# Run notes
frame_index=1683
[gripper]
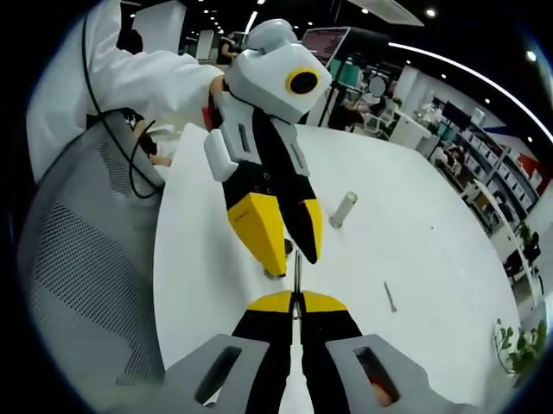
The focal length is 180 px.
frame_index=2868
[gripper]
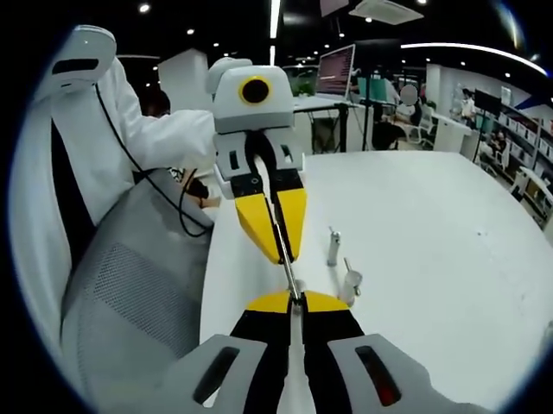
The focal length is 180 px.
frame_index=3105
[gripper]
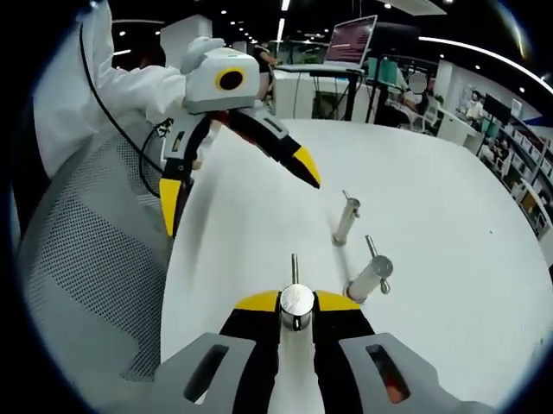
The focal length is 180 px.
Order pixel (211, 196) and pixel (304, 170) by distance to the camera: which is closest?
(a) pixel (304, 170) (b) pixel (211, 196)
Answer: a
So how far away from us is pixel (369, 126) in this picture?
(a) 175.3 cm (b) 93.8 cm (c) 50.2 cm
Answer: c
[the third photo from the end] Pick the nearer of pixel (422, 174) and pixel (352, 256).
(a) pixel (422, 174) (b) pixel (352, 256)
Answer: b
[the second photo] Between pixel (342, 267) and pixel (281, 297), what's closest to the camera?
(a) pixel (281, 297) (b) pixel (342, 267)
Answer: a
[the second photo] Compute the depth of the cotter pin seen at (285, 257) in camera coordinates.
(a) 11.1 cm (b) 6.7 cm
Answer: a
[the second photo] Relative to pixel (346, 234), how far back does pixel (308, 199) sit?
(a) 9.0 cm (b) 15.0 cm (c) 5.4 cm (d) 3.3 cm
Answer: a
